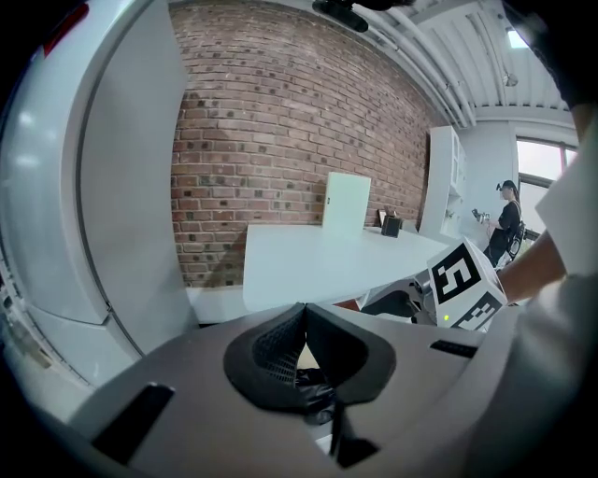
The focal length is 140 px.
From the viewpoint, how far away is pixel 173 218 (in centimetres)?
57.7

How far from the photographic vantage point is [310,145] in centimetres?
72.8

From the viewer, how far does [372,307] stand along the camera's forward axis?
225 millimetres

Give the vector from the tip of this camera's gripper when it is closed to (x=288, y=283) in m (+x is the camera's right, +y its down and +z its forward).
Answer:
(-0.035, 0.038, 0.170)

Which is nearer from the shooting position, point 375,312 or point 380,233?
point 375,312

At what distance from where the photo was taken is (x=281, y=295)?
241 millimetres

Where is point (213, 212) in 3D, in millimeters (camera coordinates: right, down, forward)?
(-454, -136, 653)

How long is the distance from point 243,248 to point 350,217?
2.109 ft

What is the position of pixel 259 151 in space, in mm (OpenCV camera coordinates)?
(-218, -449, 645)

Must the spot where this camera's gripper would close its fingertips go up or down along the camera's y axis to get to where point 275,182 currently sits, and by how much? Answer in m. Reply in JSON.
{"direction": "up", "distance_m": 0.358}

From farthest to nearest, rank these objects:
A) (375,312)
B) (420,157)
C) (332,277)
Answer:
(420,157)
(332,277)
(375,312)

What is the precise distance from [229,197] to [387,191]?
46.51 inches

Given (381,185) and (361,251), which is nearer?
(361,251)

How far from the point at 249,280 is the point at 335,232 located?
0.570 meters

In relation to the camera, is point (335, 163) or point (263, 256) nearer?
point (263, 256)

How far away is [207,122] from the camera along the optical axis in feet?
1.644

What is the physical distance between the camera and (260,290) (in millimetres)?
246

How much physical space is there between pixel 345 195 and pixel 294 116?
0.534 meters

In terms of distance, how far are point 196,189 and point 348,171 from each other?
0.901 meters

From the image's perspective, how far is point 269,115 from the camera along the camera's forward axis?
0.595 metres

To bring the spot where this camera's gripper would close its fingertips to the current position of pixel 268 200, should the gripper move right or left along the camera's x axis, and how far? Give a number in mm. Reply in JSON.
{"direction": "left", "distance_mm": 188}

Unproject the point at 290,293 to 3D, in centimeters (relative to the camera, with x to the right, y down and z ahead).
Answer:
(-2.1, 10.1, 24.9)

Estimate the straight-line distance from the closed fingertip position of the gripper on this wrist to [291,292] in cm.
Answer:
15.3

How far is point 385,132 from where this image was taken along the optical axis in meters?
0.880

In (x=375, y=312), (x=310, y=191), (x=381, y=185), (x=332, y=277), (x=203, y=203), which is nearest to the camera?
(x=375, y=312)

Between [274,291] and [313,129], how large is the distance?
0.872 m

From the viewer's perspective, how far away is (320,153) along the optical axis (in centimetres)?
76.6
